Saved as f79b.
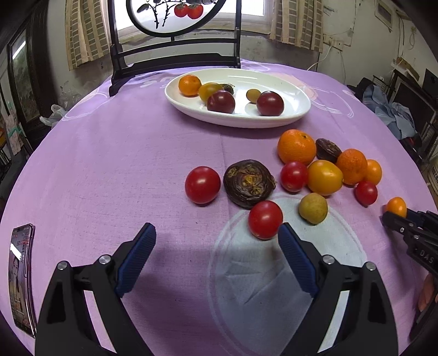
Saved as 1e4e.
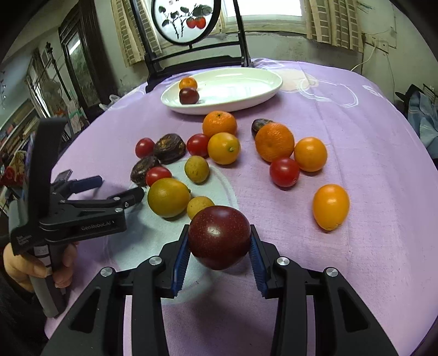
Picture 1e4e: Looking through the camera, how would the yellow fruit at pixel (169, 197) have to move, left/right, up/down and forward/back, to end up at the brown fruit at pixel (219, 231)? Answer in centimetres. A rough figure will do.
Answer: Right 4 centimetres, down 2 centimetres, back 5 centimetres.
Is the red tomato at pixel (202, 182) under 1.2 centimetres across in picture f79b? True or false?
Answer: False.
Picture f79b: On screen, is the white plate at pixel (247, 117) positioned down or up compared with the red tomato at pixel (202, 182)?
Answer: Up.
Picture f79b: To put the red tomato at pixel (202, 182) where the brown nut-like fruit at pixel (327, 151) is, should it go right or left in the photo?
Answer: Right.
